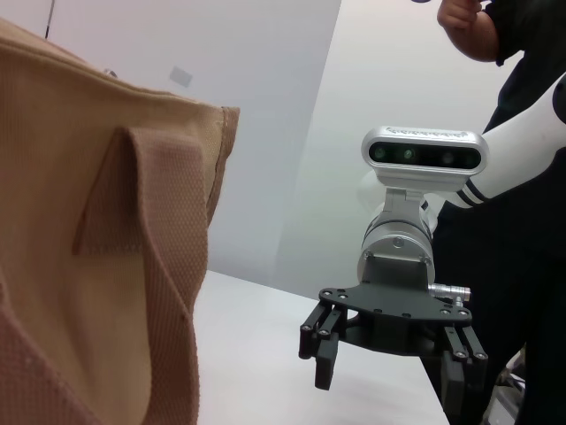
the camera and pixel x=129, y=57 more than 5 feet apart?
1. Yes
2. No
2
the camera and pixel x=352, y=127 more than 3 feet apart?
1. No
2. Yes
2
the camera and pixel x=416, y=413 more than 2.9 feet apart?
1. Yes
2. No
2
